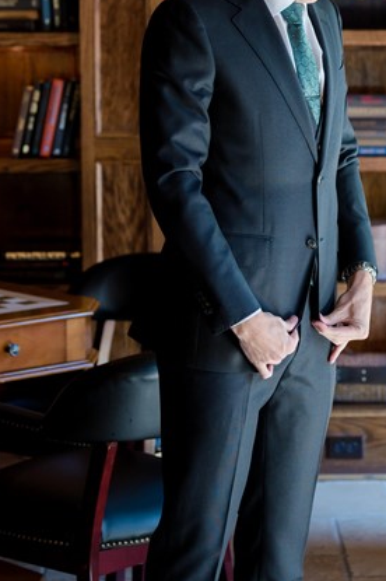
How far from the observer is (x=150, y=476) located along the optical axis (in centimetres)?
382

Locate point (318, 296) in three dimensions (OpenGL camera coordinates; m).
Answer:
(0.23, -0.01, -2.93)

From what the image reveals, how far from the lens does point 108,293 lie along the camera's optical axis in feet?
14.9

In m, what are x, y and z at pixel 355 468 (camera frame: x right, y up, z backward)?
(0.55, -0.60, -5.42)

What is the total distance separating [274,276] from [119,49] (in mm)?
2664

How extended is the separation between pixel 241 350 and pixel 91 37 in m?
2.76

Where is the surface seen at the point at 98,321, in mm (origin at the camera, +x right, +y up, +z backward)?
(-276, -89, -4739)

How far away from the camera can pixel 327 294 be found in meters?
2.96

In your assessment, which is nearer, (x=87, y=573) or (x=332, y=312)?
(x=332, y=312)

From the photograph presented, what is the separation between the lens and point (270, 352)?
2.80m

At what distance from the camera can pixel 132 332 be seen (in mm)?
3244

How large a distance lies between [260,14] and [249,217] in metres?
0.36

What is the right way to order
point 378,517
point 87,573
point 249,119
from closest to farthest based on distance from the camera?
point 249,119
point 87,573
point 378,517

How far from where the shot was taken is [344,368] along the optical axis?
5.48m

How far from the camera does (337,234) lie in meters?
3.09

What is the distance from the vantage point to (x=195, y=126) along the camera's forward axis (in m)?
2.77

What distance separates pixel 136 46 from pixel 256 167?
104 inches

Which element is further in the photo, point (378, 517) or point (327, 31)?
point (378, 517)

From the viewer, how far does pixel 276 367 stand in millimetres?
2902

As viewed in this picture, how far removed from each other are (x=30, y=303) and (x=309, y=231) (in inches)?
55.4

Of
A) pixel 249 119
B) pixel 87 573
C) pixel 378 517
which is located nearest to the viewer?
pixel 249 119

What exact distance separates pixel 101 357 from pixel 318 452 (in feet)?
7.67
